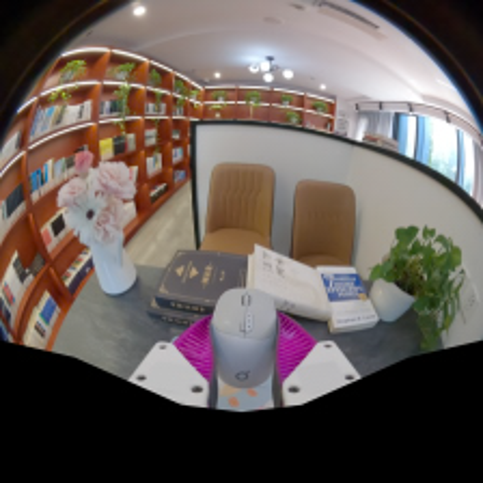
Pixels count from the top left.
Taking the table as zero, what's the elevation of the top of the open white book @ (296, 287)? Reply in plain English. Its top is 11.2 cm up.
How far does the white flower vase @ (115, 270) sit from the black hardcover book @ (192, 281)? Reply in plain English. They're about 21.5 cm apart.
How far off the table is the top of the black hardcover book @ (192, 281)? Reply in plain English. Its top is 7.4 cm up.
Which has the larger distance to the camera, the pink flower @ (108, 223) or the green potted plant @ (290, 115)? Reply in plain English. The green potted plant.
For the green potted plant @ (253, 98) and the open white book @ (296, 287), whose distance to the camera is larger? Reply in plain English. The green potted plant is the more distant one.
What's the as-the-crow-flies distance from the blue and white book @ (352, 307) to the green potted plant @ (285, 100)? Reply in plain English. Close to 441.4 cm.
